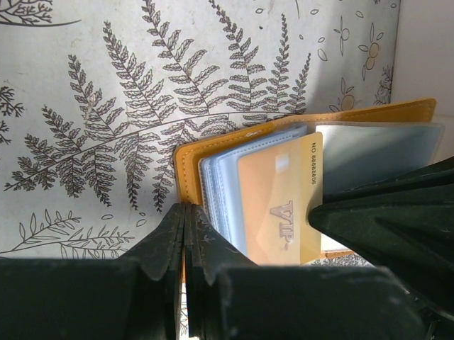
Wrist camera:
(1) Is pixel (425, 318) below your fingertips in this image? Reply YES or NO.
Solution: YES.
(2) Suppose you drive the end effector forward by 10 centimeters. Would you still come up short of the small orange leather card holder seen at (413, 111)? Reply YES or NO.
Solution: NO
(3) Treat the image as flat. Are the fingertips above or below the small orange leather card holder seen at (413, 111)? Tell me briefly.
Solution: The fingertips appear below the small orange leather card holder seen at (413, 111) in the image.
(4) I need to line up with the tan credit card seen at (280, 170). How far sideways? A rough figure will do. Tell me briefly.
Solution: 5 centimeters to the right.
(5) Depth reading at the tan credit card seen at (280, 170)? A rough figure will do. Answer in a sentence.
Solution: I'd estimate 16 centimeters.
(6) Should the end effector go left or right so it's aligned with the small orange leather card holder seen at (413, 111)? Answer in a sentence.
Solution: The answer is right.
